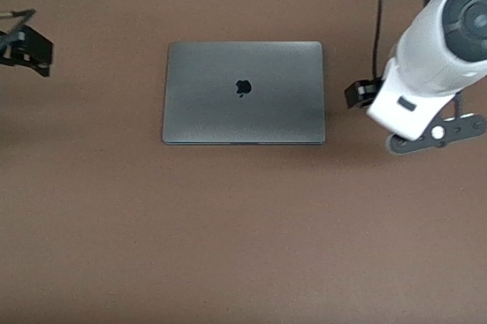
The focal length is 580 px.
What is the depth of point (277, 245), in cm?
103.0
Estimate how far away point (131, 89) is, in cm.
112.7
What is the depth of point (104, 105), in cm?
111.8
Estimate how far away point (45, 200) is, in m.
1.058
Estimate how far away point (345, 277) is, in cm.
101.3
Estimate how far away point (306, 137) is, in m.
1.078
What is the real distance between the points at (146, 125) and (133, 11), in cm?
25.2
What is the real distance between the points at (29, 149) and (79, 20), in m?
0.282
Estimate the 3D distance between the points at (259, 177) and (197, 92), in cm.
20.3
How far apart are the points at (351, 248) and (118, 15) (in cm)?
65.6
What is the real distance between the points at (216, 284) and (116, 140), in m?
0.330
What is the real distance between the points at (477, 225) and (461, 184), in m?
0.078
